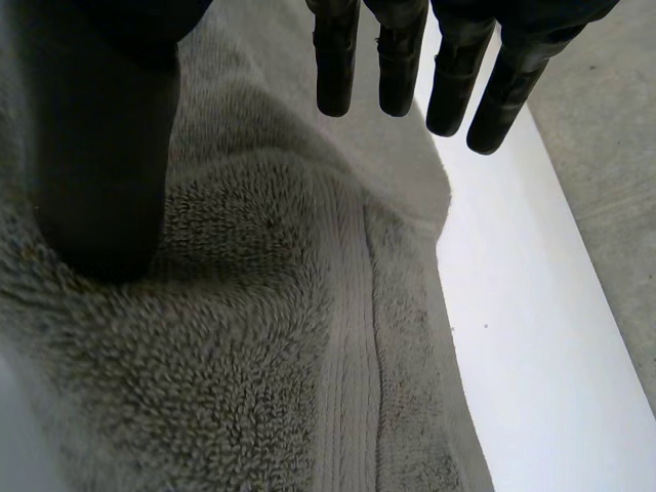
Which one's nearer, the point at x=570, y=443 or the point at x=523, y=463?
point at x=523, y=463
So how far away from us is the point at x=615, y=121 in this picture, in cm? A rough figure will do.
57
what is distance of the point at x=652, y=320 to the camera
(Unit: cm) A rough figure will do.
51
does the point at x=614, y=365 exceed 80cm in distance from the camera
No.
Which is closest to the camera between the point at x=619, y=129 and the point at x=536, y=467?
point at x=536, y=467
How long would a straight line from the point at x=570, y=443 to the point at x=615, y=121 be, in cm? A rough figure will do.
46
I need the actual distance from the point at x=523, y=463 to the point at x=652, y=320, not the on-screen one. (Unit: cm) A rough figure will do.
34
